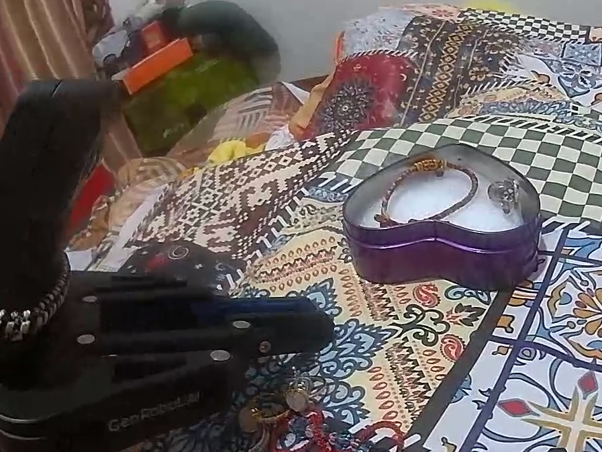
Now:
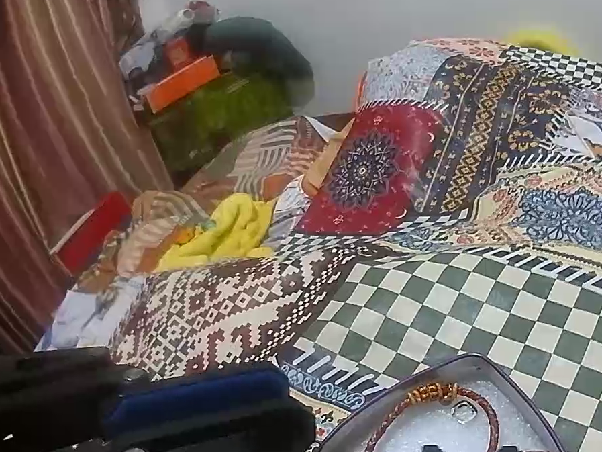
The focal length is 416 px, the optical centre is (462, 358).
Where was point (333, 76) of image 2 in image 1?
[298, 52]
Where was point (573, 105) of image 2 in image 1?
[522, 49]
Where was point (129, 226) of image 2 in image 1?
[116, 191]
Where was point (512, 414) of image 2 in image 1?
[485, 169]
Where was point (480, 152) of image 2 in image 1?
[445, 87]
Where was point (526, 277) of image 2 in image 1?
[488, 126]
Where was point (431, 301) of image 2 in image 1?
[421, 141]
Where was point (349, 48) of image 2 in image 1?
[314, 25]
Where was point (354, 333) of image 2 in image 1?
[366, 163]
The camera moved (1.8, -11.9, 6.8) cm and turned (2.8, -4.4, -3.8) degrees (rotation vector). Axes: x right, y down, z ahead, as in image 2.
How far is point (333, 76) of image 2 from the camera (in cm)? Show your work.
Same point in image 1: (298, 52)
Lens distortion: too large to triangulate
Depth ≈ 128.5 cm
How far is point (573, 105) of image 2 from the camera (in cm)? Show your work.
Same point in image 1: (522, 49)
Lens distortion: too large to triangulate
Depth ≈ 47.5 cm
